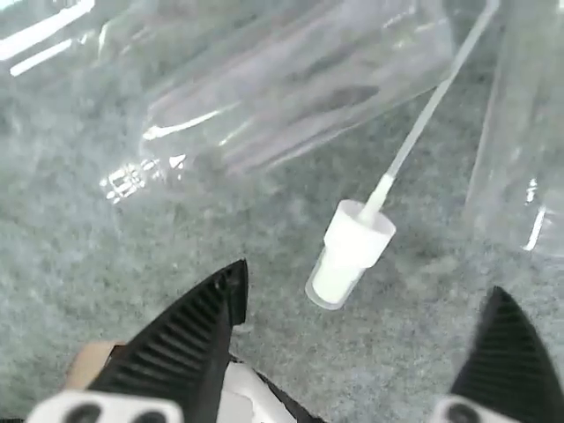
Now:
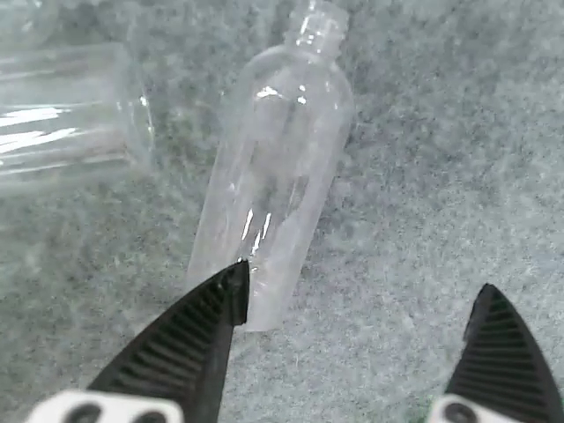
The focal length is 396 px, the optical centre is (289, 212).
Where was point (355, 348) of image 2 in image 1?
out of view
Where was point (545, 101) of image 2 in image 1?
out of view
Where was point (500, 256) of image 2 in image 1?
out of view
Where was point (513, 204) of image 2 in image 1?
out of view
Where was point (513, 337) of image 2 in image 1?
on the gripper
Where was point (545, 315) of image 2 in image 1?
out of view
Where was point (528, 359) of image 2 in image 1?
on the gripper
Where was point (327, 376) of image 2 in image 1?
out of view
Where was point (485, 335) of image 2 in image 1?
on the gripper
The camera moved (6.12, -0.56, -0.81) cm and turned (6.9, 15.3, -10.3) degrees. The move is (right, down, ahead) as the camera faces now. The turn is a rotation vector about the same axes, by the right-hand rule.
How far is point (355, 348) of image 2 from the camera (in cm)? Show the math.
Match in image 1: out of view, so can't triangulate
Estimated depth ≈ 20.3 cm
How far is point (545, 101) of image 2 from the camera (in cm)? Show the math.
Match in image 1: out of view, so can't triangulate
Estimated depth ≈ 17.7 cm
